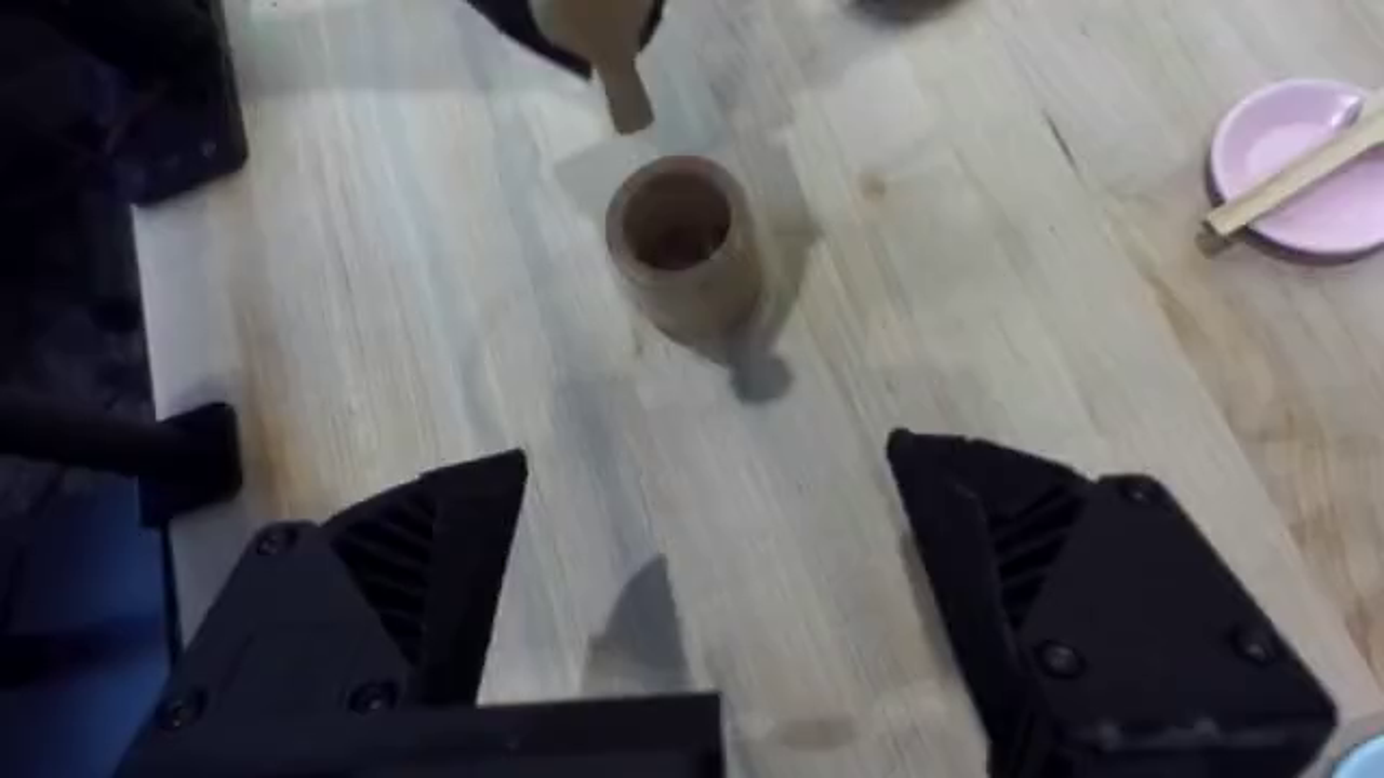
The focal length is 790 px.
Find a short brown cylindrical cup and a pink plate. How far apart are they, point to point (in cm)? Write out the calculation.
Short brown cylindrical cup: pixel (680, 234), depth ≈ 35.6 cm
Pink plate: pixel (1285, 119), depth ≈ 33.6 cm
Offset in the image plane ≈ 26.2 cm
Depth offset = 35.6 − 33.6 = 2.0 cm
Straight-line distance = √(offset in the image plane² + depth offset²) = √(26.2² + 2.0²) = 26.3 cm
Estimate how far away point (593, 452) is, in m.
0.348
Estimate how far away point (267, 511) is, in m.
0.365
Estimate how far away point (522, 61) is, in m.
0.416
